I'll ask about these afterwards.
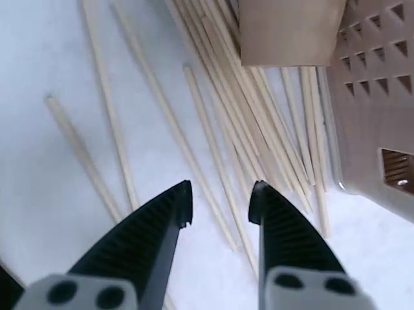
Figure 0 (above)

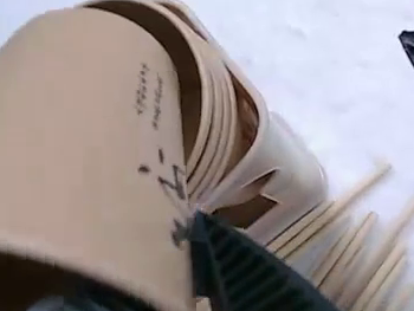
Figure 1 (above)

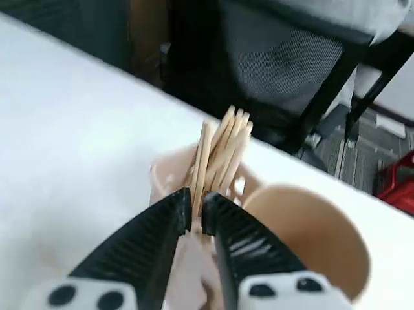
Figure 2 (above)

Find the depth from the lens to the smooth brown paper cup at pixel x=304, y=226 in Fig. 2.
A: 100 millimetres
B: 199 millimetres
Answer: B
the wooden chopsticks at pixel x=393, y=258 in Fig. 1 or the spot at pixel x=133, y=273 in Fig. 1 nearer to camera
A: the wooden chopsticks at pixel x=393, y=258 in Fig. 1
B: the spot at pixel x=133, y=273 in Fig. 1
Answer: B
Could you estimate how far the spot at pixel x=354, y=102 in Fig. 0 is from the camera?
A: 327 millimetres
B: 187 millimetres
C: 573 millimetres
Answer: B
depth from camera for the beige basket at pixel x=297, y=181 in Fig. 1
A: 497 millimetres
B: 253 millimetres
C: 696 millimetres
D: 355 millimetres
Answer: B
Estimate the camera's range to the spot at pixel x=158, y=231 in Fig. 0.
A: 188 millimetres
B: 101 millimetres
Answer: B
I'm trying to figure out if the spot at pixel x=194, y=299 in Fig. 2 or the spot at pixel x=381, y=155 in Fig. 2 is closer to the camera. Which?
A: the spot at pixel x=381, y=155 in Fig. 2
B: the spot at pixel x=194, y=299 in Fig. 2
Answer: B
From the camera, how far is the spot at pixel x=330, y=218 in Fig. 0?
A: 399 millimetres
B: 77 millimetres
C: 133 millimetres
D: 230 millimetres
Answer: D
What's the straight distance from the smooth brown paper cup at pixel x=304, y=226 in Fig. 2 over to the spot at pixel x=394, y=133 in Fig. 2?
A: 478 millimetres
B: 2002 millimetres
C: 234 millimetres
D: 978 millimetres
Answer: B
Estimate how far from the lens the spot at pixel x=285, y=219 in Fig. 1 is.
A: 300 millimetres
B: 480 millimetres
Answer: A
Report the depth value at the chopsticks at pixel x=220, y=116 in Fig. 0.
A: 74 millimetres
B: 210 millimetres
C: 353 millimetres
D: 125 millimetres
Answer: B
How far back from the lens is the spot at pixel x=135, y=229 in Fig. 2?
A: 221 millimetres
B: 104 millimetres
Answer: B
